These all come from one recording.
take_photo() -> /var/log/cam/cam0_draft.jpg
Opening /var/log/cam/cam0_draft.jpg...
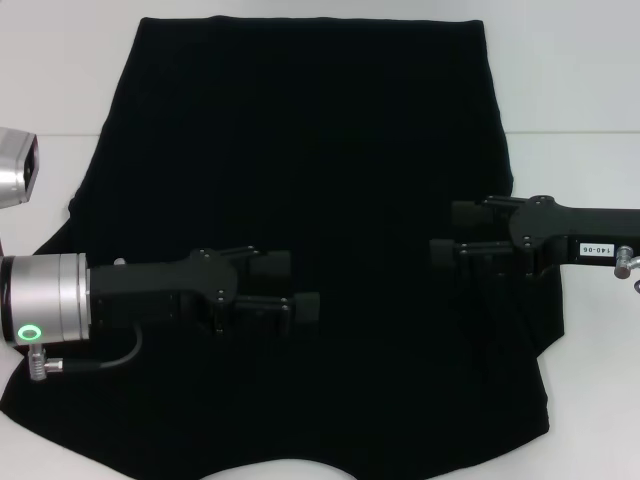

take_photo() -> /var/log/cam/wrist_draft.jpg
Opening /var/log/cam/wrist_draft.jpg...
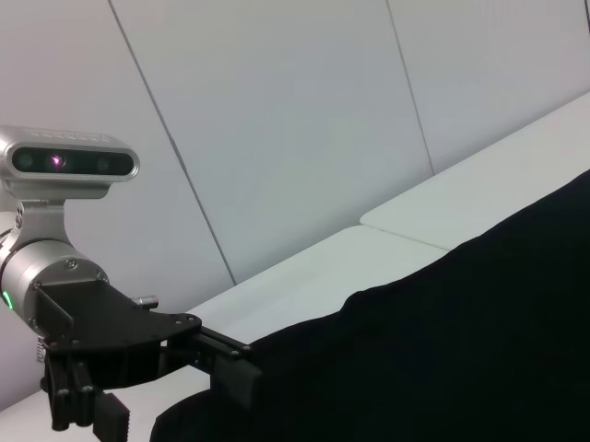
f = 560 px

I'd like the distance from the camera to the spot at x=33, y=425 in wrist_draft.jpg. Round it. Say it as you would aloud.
sixty-five centimetres
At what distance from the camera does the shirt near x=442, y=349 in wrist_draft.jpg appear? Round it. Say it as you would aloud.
fifty-one centimetres
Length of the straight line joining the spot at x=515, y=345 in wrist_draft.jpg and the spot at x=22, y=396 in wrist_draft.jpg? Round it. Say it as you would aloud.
sixty-two centimetres
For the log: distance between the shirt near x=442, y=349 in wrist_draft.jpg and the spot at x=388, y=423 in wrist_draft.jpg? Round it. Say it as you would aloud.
ten centimetres
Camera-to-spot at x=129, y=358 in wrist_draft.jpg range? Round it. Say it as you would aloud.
thirty-one centimetres
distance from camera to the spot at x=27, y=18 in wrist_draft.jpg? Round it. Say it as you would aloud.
sixty-eight centimetres
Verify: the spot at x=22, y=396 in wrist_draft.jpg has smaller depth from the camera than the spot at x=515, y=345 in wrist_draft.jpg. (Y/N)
N
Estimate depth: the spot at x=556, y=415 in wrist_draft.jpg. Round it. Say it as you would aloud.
thirty-nine centimetres
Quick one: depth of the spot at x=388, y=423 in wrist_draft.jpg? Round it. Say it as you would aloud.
forty-four centimetres
